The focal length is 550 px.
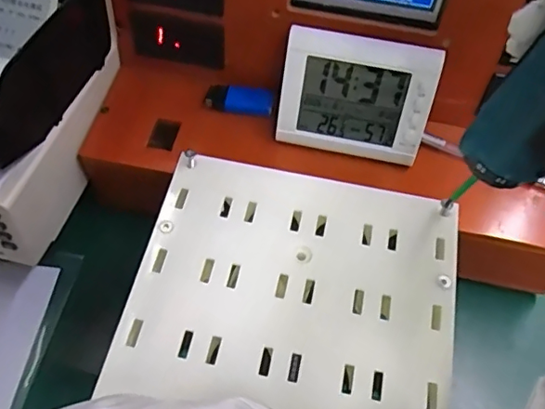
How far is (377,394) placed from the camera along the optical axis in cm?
27.5

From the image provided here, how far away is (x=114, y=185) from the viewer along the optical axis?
0.493m

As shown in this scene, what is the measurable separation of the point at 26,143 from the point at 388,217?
0.250m

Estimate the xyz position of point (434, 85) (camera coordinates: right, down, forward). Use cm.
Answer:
(11.6, -8.5, 39.4)

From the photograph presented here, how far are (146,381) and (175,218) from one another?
95 mm

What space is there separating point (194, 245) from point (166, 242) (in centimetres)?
1.6

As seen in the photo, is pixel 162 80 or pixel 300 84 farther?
pixel 162 80

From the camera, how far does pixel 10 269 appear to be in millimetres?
470

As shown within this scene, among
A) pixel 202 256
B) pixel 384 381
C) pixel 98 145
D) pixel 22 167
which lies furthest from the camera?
pixel 98 145

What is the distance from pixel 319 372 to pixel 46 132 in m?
0.261

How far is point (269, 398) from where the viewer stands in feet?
0.894

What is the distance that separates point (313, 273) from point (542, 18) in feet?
0.553

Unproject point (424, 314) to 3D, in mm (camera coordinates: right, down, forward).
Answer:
(83, 60, 299)

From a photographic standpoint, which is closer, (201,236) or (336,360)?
(336,360)

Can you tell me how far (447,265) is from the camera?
12.33 inches

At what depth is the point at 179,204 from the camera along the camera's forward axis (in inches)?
13.01

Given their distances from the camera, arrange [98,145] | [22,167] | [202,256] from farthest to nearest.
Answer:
1. [98,145]
2. [22,167]
3. [202,256]

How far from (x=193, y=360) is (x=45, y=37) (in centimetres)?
23.8

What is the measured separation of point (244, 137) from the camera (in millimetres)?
462

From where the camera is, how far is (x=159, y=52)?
1.554 feet

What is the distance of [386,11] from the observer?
0.410 m

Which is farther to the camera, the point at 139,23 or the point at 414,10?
the point at 139,23

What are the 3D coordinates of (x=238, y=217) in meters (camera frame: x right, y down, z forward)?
(-0.020, 0.007, 0.328)
